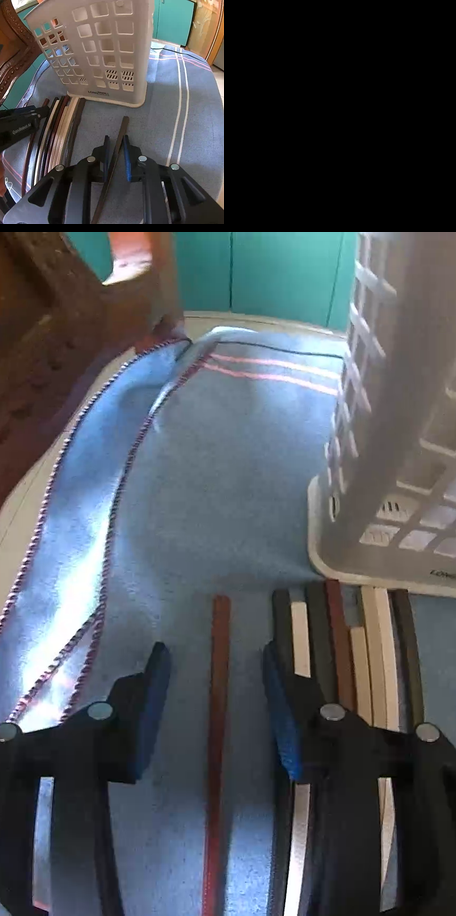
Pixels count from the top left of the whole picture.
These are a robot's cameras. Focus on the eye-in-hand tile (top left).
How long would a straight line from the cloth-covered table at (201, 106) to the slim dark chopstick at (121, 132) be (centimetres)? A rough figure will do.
13 centimetres.
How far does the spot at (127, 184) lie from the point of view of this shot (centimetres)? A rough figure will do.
10 centimetres.
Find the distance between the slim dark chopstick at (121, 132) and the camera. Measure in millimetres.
128 millimetres.
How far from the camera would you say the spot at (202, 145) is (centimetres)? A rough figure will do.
10 centimetres.
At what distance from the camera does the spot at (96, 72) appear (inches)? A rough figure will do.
4 inches.
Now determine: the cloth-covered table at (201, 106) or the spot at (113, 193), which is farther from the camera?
The cloth-covered table at (201, 106).
